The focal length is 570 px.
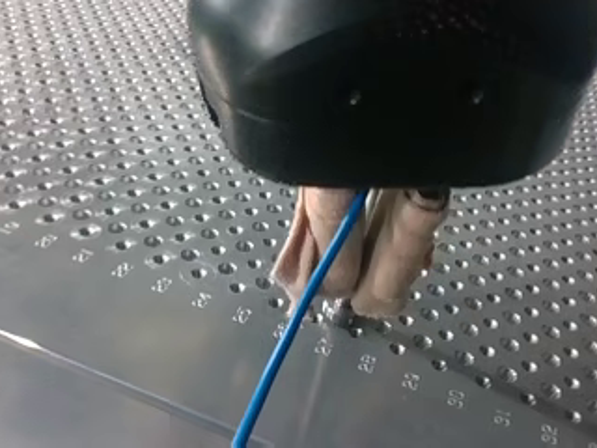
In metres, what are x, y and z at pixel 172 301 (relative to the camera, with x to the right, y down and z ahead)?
(-0.056, 0.035, 0.255)

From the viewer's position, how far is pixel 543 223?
0.360m

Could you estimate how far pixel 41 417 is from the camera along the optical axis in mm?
201

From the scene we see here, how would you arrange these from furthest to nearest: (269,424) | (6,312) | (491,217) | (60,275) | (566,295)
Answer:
(491,217)
(566,295)
(60,275)
(6,312)
(269,424)

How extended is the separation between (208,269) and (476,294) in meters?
0.139

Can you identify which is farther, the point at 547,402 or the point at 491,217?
the point at 491,217

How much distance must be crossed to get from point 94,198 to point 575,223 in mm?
296

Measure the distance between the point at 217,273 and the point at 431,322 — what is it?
106mm

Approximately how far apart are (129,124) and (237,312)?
0.177 m

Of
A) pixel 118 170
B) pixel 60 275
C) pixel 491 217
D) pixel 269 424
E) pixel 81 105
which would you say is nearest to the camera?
pixel 269 424

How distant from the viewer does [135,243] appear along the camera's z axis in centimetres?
28.3

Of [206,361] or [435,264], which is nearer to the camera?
[206,361]

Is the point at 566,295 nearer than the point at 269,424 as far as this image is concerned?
No

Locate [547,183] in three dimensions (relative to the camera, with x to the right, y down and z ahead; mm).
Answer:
(182, -29, 407)

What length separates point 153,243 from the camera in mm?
287

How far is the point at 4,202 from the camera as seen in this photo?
0.292 metres

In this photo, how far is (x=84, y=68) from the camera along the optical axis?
0.430m

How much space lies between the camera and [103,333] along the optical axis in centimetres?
23.5

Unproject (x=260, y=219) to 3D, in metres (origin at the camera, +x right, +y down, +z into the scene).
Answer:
(-0.021, -0.003, 0.315)

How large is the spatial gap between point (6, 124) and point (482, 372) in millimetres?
304

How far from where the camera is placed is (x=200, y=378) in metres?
0.224

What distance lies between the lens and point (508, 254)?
32.4 cm

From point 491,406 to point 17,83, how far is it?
35.9 centimetres
